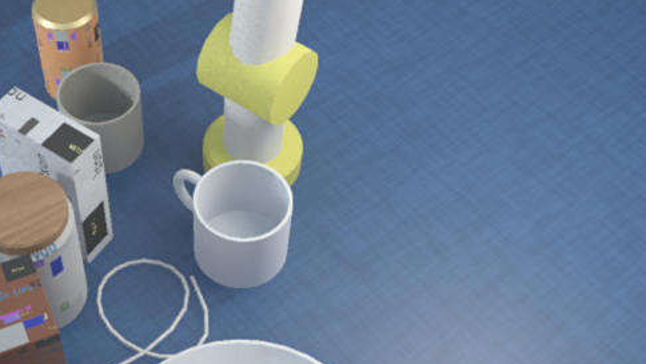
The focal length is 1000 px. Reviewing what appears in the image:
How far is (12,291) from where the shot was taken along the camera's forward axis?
701 mm

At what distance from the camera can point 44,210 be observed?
0.82 meters

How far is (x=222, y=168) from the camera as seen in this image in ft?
3.10

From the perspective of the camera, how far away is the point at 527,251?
102.0 cm

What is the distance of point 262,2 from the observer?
2.777 ft

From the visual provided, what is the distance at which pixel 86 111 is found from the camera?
1.06 meters

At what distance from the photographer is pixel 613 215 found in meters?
1.06

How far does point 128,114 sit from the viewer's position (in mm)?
977
